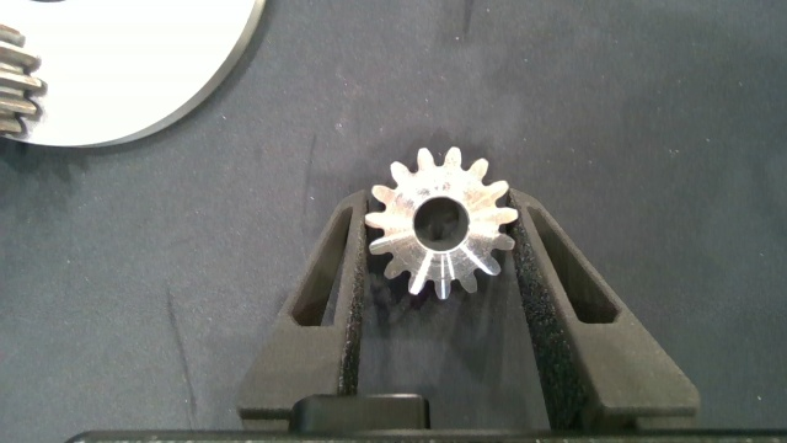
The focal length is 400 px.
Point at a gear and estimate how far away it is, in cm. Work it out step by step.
Pixel: (438, 244)
Edge pixels: (433, 281), (449, 150)
Apparent span = √((449 − 433)² + (281 − 150)²) = 132 px
True span ≈ 3.7 cm
Distance from the camera = focal length × true span ÷ apparent span = 400 × 3.7 ÷ 132 = 11.2 cm
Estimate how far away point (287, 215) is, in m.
0.136
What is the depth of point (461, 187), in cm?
11.2
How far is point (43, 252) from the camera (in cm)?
14.1
